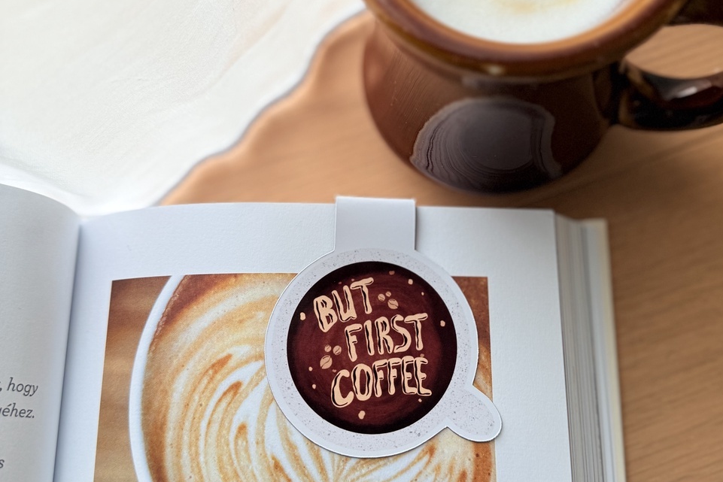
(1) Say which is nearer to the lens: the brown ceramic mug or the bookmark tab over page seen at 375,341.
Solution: the brown ceramic mug
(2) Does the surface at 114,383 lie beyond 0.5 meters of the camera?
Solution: nope
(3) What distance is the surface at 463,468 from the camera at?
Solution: roughly 0.359 meters
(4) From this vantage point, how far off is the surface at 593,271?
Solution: roughly 0.388 meters
